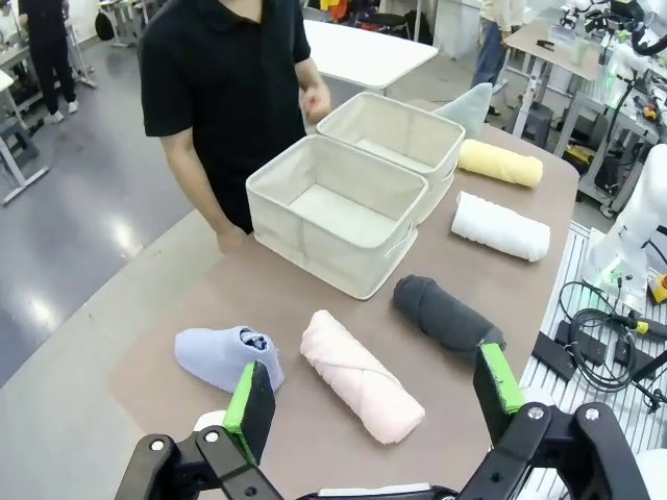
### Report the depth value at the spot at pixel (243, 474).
7.9 cm

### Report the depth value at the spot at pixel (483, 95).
84.9 cm

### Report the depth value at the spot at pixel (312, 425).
53.2 cm

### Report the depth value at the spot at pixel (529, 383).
70.3 cm

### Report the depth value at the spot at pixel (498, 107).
291.7 cm

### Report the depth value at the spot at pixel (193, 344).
54.3 cm

